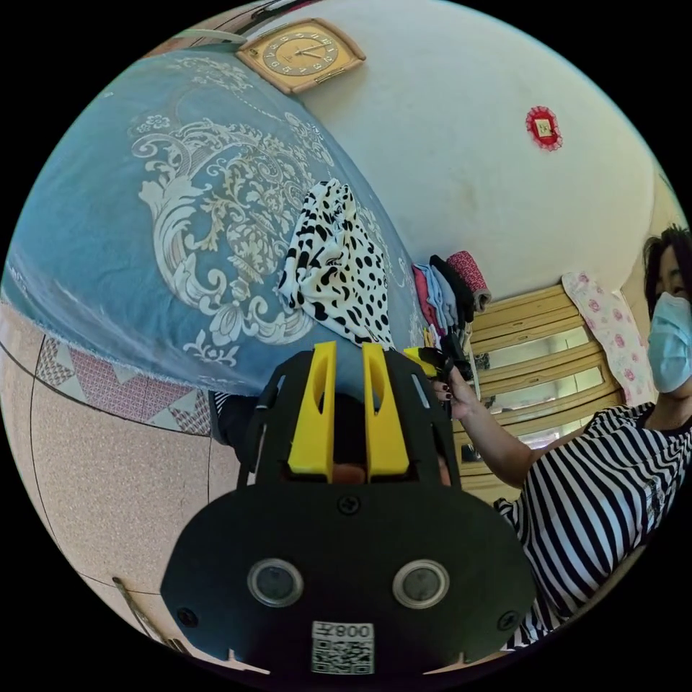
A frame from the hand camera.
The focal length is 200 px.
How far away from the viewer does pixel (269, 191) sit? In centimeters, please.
about 26.7 cm
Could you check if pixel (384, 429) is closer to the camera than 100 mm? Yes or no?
yes
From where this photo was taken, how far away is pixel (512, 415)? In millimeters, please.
about 1481 mm
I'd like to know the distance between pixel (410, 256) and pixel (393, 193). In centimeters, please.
about 56.0 cm
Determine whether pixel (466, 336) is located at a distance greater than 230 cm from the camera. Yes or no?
no
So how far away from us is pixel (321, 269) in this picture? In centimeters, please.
about 27.5 cm
